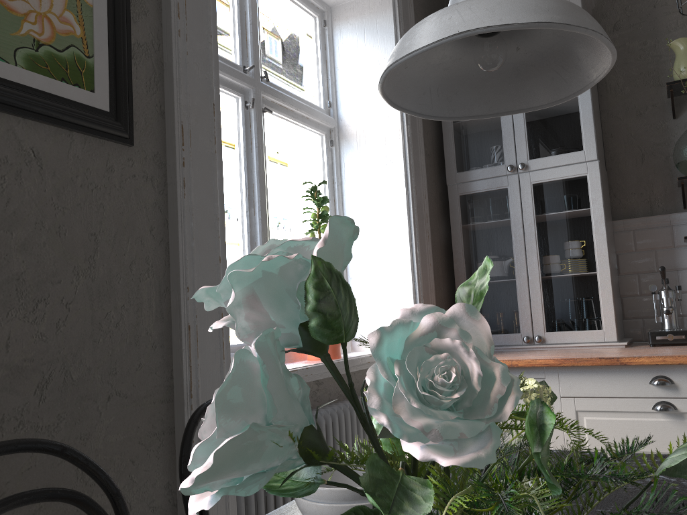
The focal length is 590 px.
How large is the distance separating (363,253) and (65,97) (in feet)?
6.17

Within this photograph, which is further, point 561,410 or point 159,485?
point 561,410

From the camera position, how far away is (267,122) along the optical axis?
343 inches

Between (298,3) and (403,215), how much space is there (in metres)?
1.21

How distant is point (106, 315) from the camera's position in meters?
1.36

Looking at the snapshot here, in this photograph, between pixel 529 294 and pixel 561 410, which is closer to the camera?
pixel 561 410

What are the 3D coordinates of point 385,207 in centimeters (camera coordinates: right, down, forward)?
(8, -25, 301)

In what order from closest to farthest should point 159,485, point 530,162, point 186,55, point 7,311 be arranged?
point 7,311 → point 159,485 → point 186,55 → point 530,162

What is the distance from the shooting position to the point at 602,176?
3029 millimetres

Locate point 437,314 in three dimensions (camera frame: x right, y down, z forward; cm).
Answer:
(3, 2, 25)

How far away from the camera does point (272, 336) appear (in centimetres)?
32

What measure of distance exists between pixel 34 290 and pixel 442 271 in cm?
235

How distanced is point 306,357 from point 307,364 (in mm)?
301

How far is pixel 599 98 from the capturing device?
336 cm

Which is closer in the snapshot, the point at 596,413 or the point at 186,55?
the point at 186,55

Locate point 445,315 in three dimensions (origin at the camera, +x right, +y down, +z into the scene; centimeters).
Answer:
(3, 2, 25)

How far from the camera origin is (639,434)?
7.88ft

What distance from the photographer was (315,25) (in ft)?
10.5

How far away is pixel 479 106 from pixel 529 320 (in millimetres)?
2106

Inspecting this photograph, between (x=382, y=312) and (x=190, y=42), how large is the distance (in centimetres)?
168

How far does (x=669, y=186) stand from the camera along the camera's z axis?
317 centimetres

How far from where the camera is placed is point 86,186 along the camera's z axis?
1.35 m

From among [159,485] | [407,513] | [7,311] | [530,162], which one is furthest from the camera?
[530,162]
